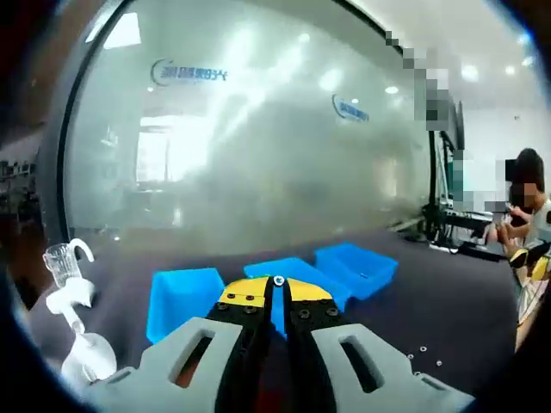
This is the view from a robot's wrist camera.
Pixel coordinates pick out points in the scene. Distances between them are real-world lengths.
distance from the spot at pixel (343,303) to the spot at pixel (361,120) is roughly 0.748 metres
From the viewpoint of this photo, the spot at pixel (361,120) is 0.714 metres away.
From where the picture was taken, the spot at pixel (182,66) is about 0.366 metres away.
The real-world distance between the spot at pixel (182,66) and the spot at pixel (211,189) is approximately 0.383 metres.
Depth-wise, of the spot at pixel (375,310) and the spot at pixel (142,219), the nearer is the spot at pixel (375,310).
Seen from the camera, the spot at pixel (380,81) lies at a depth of 0.786 metres.
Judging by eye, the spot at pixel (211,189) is 0.465 metres from the camera.
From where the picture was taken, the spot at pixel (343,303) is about 0.235 metres away.
